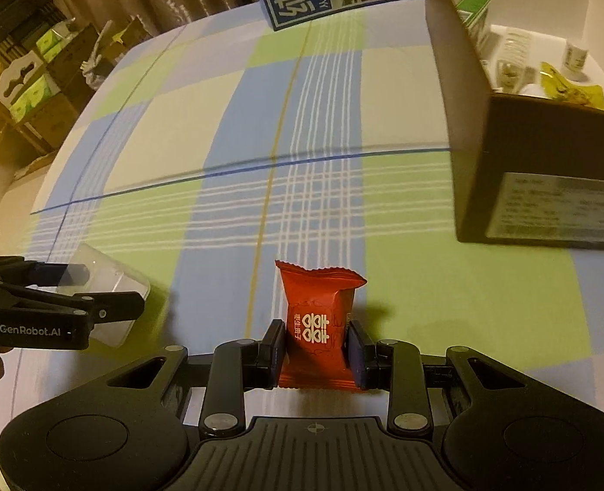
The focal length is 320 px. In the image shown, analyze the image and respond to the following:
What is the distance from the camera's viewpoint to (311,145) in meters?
0.269

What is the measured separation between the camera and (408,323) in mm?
181

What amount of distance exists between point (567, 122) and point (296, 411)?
0.200 metres

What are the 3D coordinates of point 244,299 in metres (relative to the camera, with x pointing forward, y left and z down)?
(0.217, 0.040, 0.037)

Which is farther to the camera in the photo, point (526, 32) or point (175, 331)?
point (526, 32)

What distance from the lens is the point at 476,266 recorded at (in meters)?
0.185

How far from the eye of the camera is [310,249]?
8.77 inches

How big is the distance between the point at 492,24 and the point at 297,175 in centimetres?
35.3

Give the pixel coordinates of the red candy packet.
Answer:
[316,319]

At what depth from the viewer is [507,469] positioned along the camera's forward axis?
3.7cm

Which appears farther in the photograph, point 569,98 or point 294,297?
point 569,98

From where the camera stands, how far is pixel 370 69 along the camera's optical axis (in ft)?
1.000

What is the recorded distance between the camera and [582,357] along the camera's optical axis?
13.4cm

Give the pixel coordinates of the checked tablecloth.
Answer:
(229, 133)

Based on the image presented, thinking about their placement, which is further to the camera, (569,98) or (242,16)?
(242,16)

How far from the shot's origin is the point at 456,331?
0.557 ft

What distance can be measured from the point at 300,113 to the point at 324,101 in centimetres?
2.7

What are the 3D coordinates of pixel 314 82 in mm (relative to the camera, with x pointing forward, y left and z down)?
(314, -12, -173)

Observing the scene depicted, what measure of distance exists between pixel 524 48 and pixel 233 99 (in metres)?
0.313

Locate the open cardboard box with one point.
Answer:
(533, 176)
